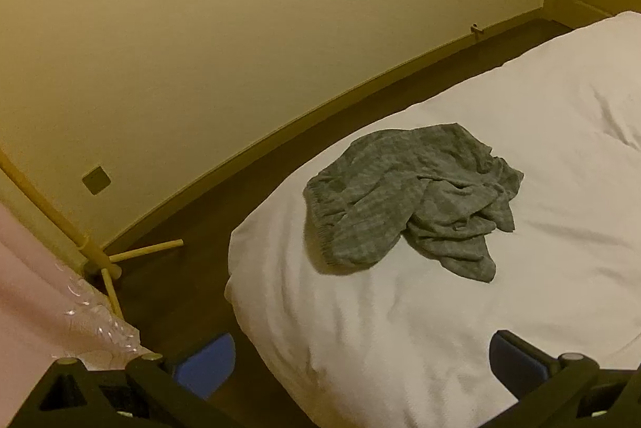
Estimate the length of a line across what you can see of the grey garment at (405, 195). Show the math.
Physical size ≈ 34.8 cm
Edges: (305, 186), (509, 206)
Size in the image = √((509 − 305)² + (206 − 186)²) = 205 px
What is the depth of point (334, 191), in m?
0.627
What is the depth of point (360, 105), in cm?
205.1
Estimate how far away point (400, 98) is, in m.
2.024
